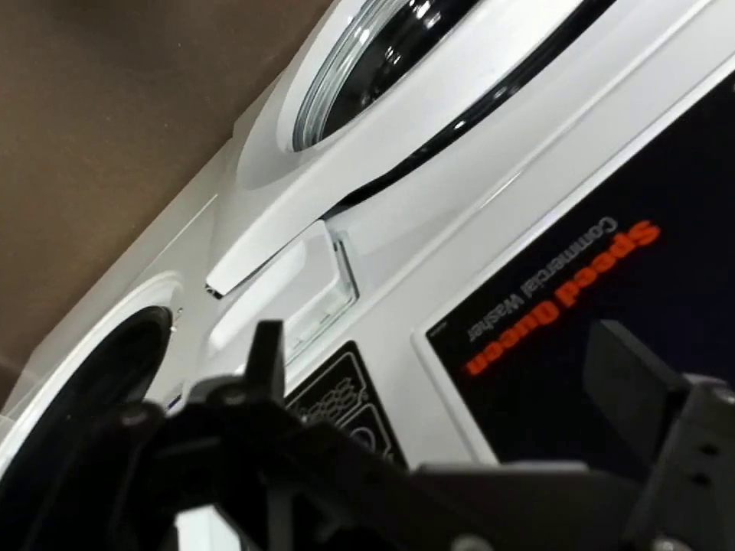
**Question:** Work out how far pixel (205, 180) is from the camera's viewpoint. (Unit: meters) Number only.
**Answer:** 0.998

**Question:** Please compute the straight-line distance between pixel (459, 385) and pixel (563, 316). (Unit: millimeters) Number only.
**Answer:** 53

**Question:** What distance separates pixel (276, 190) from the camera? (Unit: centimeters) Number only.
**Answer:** 47.2

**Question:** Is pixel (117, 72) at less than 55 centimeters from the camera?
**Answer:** no

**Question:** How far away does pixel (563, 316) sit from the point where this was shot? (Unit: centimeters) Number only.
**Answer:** 23.8

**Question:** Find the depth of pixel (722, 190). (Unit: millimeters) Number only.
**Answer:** 224

